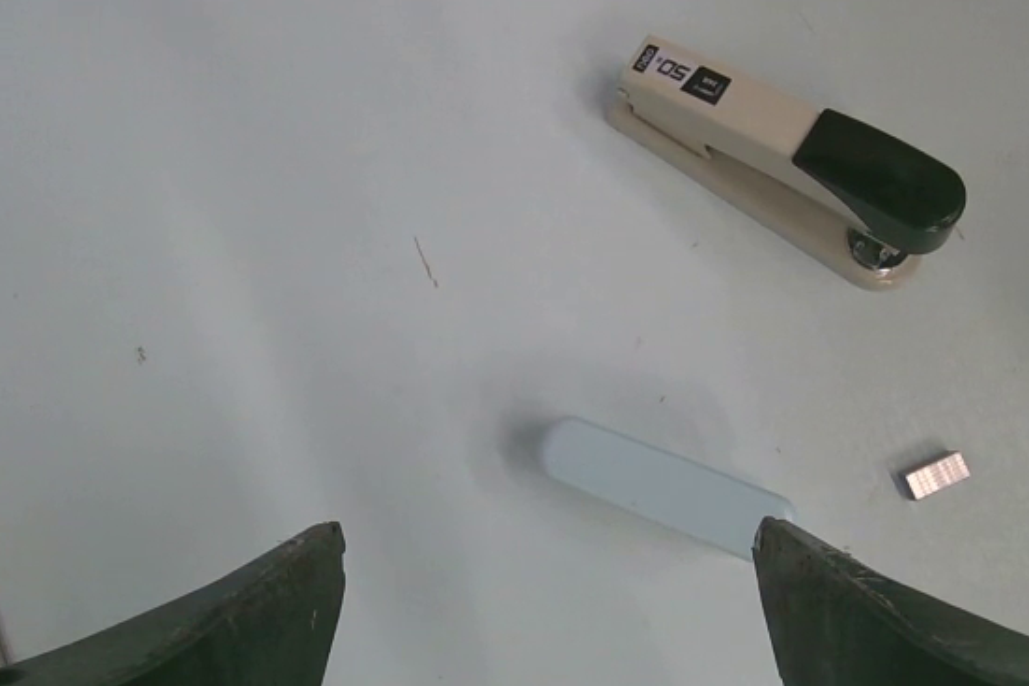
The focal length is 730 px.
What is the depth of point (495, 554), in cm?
32.3
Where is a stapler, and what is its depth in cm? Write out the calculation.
Position in the image: (869, 202)
Endpoints: (626, 67), (939, 246)
Size in the image = √((939 − 626)² + (246 − 67)²) = 361 px
Actual size ≈ 14.4 cm
Depth = focal length × actual size / size in the image = 730 × 14.4 / 361 = 29.1 cm
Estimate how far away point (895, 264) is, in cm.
31.4
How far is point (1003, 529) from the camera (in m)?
0.318
